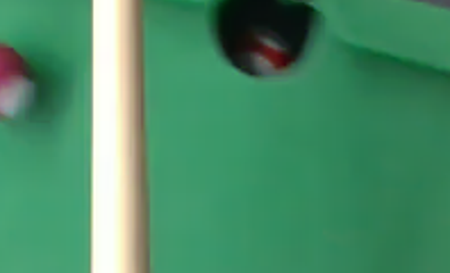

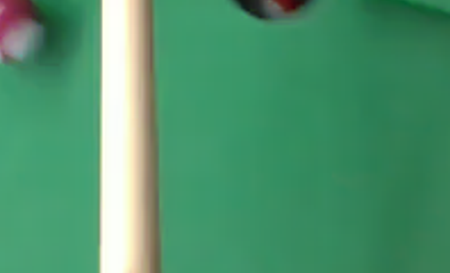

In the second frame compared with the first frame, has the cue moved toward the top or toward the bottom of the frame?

toward the top

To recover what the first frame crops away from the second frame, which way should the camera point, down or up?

down

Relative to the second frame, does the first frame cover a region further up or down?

up

